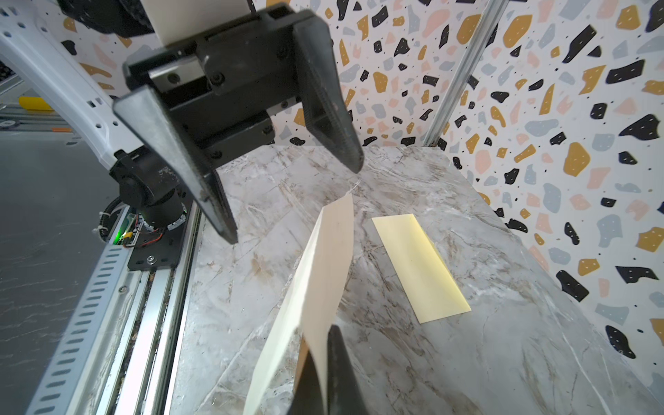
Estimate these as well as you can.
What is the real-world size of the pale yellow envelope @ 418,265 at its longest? 8.5 inches
